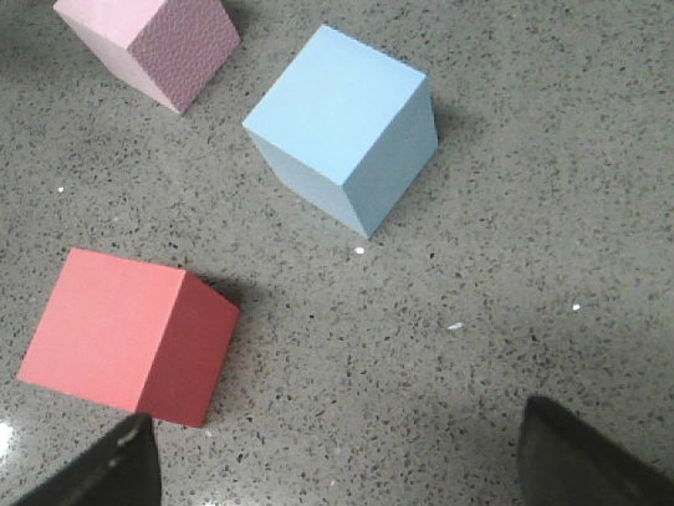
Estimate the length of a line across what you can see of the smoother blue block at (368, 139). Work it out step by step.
Physical span ≈ 8.2 cm
Edges: (281, 75), (416, 175)
Span in the image = √((416 - 281)² + (175 - 75)²) = 168 px
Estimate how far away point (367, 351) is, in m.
0.291
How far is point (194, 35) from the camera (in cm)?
34.1
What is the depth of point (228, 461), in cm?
29.0
